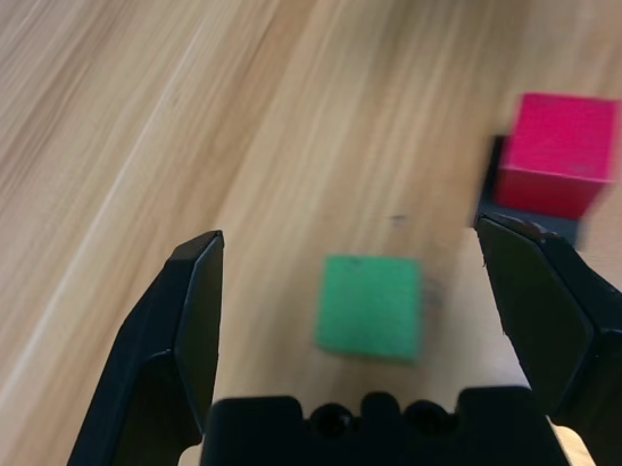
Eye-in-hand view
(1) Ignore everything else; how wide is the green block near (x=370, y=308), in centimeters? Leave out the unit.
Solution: 5.2
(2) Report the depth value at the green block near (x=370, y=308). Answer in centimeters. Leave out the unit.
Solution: 22.4
